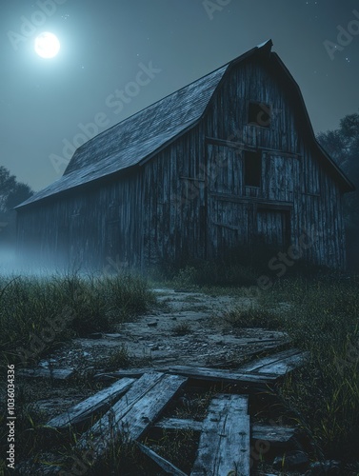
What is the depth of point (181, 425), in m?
2.275
